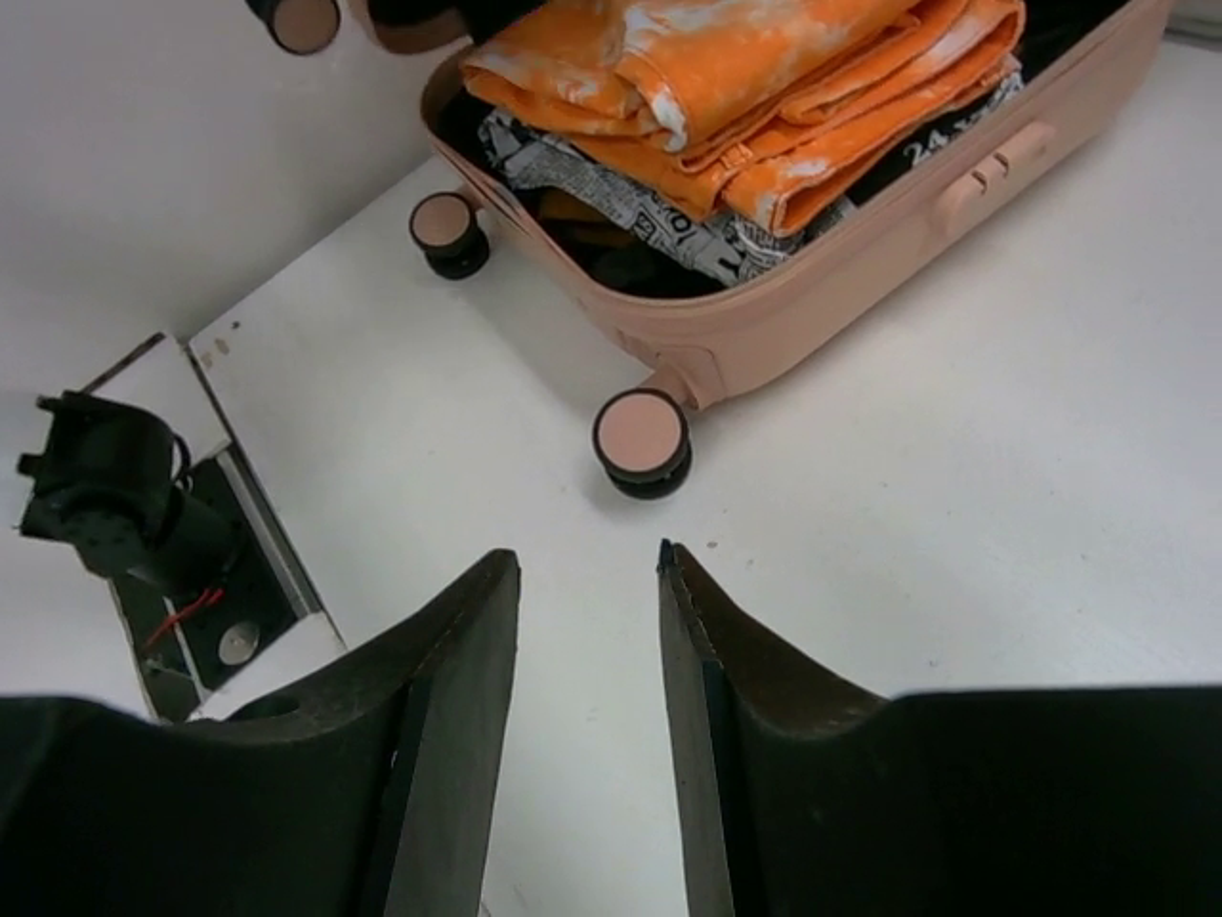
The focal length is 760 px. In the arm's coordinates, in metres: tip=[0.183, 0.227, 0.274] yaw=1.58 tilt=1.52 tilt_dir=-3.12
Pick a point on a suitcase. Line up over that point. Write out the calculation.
Suitcase: pixel (802, 287)
Where the gripper would land: (771, 824)
Error right in the picture ≈ 0.061 m
Error up in the picture ≈ 0.223 m
Picture right, in the arm's axes = (cos(yaw), sin(yaw)) = (cos(1.58), sin(1.58)) = (-0.009, 1.000)
Picture up, in the arm's axes = (-sin(yaw), cos(yaw)) = (-1.000, -0.009)
Move = error right × picture right + error up × picture up = 0.061 × (-0.009, 1.000) + 0.223 × (-1.000, -0.009) = (-0.224, 0.059) m
Target = tip + move = (0.183, 0.227) + (-0.224, 0.059) = (-0.041, 0.286) m
Distance to move = √((-0.224)² + 0.059²) = 0.232 m
Already lined up (within 0.02 m)? 0.232 ≥ 0.02, so no
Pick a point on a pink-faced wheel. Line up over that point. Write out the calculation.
Pink-faced wheel: pixel (640, 436)
Where the gripper would land: (771, 824)
Error right in the picture ≈ -0.038 m
Error up in the picture ≈ 0.189 m
Picture right, in the arm's axes = (cos(yaw), sin(yaw)) = (cos(1.58), sin(1.58)) = (-0.009, 1.000)
Picture up, in the arm's axes = (-sin(yaw), cos(yaw)) = (-1.000, -0.009)
Move = error right × picture right + error up × picture up = -0.038 × (-0.009, 1.000) + 0.189 × (-1.000, -0.009) = (-0.189, -0.040) m
Target = tip + move = (0.183, 0.227) + (-0.189, -0.040) = (-0.006, 0.187) m
Distance to move = √((-0.189)² + (-0.040)²) = 0.193 m
Already lined up (within 0.02 m)? 0.193 ≥ 0.02, so no
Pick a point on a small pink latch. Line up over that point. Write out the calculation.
Small pink latch: pixel (995, 163)
Where the gripper would land: (771, 824)
Error right in the picture ≈ 0.170 m
Error up in the picture ≈ 0.281 m
Picture right, in the arm's axes = (cos(yaw), sin(yaw)) = (cos(1.58), sin(1.58)) = (-0.009, 1.000)
Picture up, in the arm's axes = (-sin(yaw), cos(yaw)) = (-1.000, -0.009)
Move = error right × picture right + error up × picture up = 0.170 × (-0.009, 1.000) + 0.281 × (-1.000, -0.009) = (-0.283, 0.167) m
Target = tip + move = (0.183, 0.227) + (-0.283, 0.167) = (-0.100, 0.394) m
Distance to move = √((-0.283)² + 0.167²) = 0.329 m
Already lined up (within 0.02 m)? 0.329 ≥ 0.02, so no
